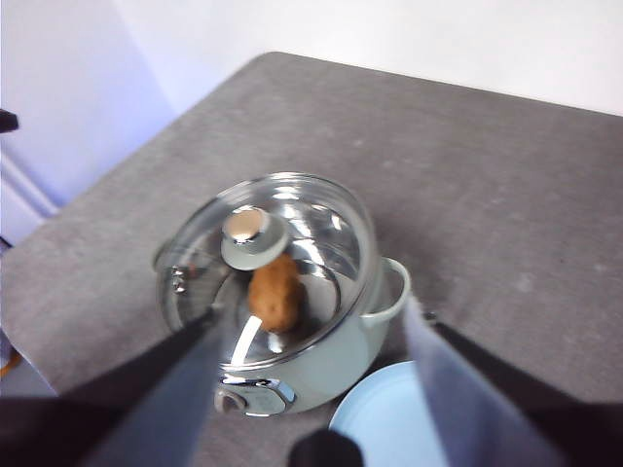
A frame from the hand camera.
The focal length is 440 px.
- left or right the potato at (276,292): Left.
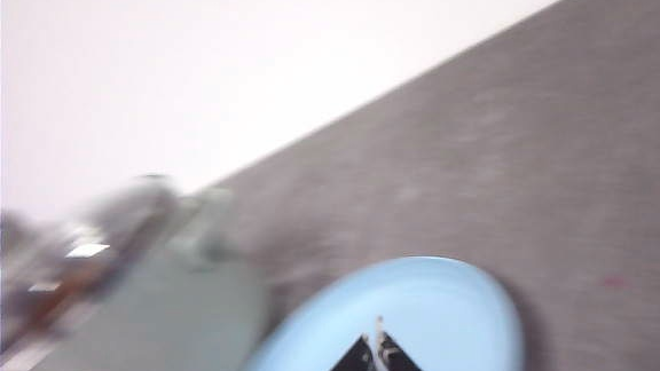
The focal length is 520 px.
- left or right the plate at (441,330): Right.
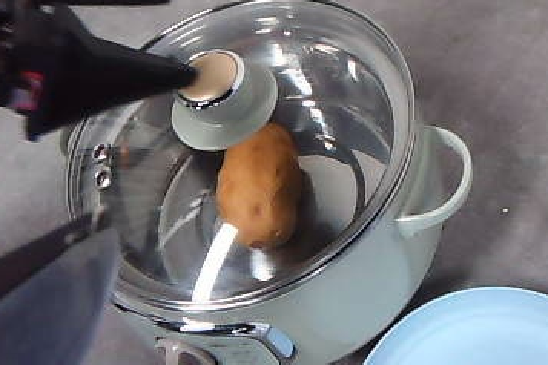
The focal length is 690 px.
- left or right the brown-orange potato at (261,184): Left.
